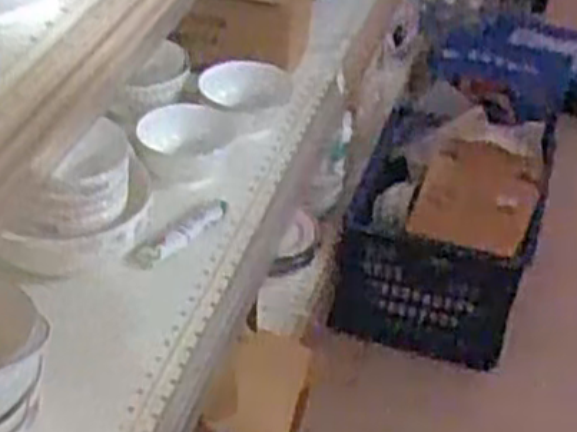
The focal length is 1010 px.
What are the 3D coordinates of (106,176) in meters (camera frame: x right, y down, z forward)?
(-0.199, -0.043, 1.106)

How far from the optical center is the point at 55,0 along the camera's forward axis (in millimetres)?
722

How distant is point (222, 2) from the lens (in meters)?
1.456

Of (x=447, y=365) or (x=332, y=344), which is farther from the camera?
(x=447, y=365)

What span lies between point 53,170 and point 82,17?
0.352 metres

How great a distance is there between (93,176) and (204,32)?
0.462 metres

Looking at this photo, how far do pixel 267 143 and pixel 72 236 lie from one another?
0.444 metres

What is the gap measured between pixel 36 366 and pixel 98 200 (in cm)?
24.6

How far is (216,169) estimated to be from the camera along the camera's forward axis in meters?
1.277

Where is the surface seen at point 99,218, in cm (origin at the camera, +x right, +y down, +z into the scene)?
(-20.8, 0.2, 110.9)

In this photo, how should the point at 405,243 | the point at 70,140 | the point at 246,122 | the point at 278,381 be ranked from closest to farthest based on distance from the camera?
the point at 70,140, the point at 246,122, the point at 278,381, the point at 405,243

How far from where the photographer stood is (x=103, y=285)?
3.697 ft

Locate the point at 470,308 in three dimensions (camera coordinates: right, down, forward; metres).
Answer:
(0.372, 0.191, 2.118)

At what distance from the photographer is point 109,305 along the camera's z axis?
1.121m

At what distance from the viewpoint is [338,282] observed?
2008mm

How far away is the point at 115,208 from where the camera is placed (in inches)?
44.11

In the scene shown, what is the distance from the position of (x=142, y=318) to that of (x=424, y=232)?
2.982ft

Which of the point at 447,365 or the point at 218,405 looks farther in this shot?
the point at 447,365

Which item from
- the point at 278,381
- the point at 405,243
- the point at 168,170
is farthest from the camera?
the point at 405,243

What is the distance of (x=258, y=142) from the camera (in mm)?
1460

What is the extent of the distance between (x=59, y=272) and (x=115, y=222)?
0.274 ft

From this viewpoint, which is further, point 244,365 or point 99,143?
point 244,365

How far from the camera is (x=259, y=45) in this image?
1.712 meters
